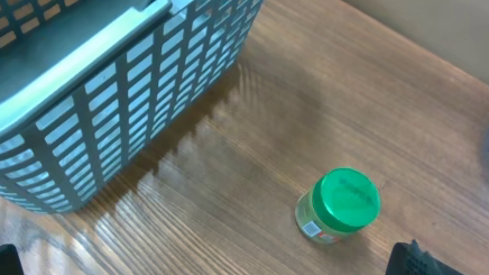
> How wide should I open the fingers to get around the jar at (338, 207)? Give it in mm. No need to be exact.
63
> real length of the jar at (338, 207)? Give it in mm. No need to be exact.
95
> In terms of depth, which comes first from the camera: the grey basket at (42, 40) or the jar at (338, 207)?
jar
